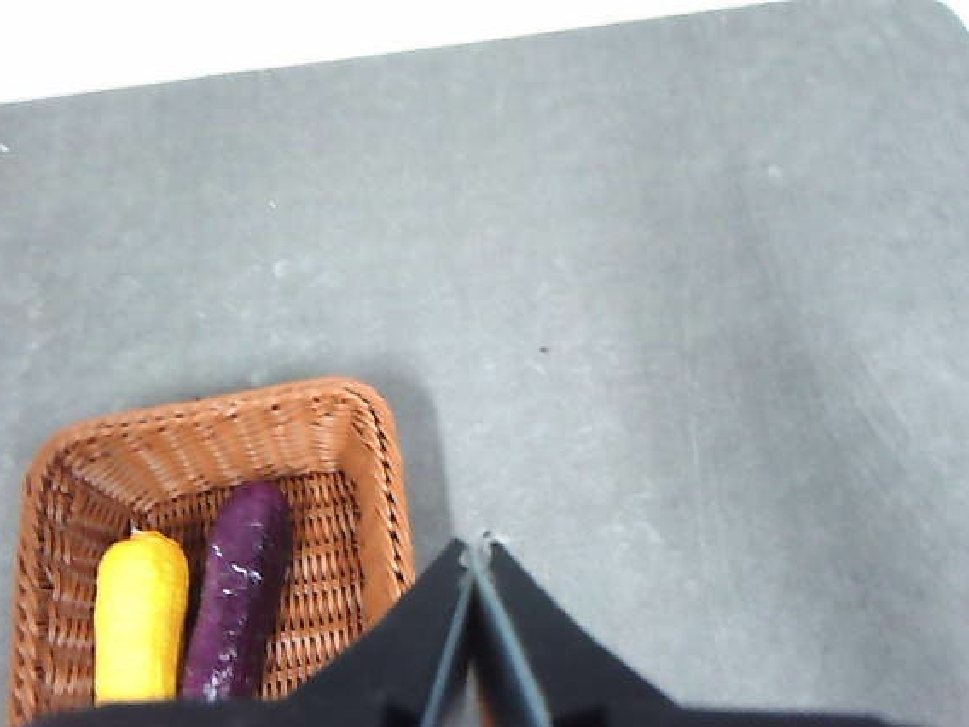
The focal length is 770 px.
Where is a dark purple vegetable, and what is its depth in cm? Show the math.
Position in the image: (251, 533)
Edges: (201, 585), (278, 600)
Size in the image = √((278 - 201)² + (600 - 585)²) = 78 px
Real size ≈ 3.8 cm
Depth = focal length × real size / size in the image = 770 × 3.8 / 78 = 37.5 cm
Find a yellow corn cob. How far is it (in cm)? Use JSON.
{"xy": [140, 601], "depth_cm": 37.8}
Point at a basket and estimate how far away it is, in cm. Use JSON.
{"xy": [159, 468], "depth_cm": 42.4}
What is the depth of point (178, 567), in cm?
39.2
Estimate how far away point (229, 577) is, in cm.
38.0
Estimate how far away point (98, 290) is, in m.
0.519
